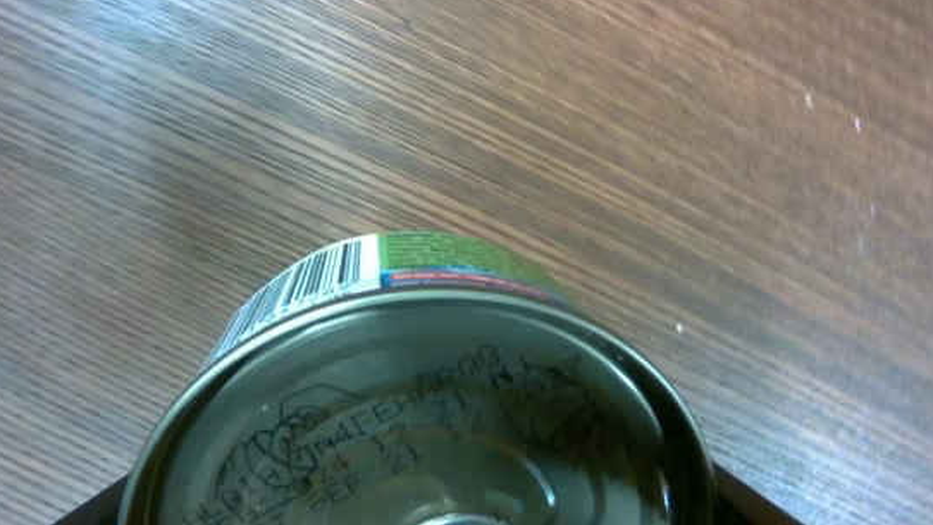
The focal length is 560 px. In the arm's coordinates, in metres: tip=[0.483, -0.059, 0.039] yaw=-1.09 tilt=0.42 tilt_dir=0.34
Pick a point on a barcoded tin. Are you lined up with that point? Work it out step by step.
Barcoded tin: at (420, 432)
Where the gripper would land: (426, 470)
Offset right in the picture ≈ -0.002 m
Offset up in the picture ≈ 0.014 m
Picture right, in the arm's axes = (cos(yaw), sin(yaw)) = (cos(-1.09), sin(-1.09)) = (0.462, -0.887)
Picture up, in the arm's axes = (-sin(yaw), cos(yaw)) = (0.887, 0.462)
Move = offset right · picture right + offset up · picture up = -0.002 · (0.462, -0.887) + 0.014 · (0.887, 0.462) = (0.011, 0.008) m
New position = tip + move = (0.483, -0.059) + (0.011, 0.008) = (0.494, -0.051) m
Distance to move = √(0.011² + 0.008²) = 0.014 m
Lined up (within 0.02 m)? 0.014 < 0.02, so yes
